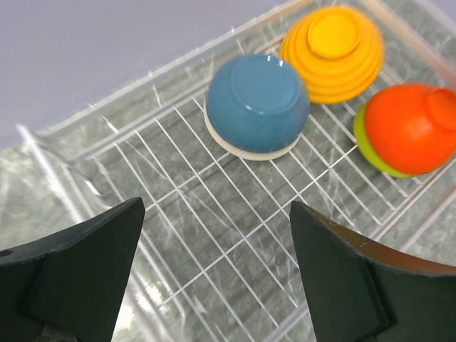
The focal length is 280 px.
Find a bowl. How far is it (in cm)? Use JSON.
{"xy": [257, 106], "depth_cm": 27.1}
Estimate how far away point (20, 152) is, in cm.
33.5
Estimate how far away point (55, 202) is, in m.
0.320
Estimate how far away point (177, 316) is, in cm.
29.7
